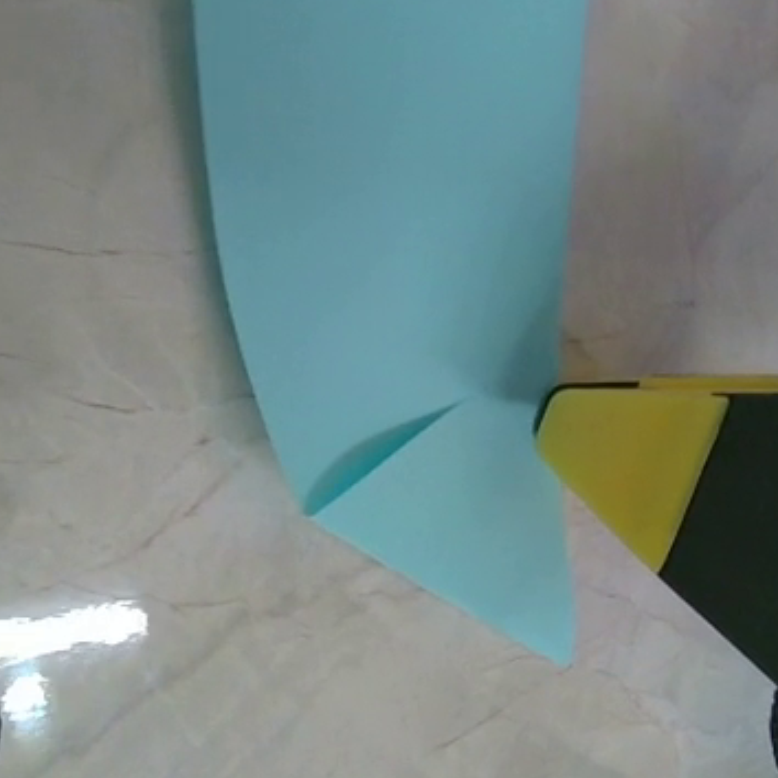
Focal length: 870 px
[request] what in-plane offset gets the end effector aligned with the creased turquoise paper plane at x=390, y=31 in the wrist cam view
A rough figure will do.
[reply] Right by 0 centimetres, then up by 6 centimetres.
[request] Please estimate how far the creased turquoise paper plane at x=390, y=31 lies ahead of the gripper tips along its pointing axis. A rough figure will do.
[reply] 9 centimetres.
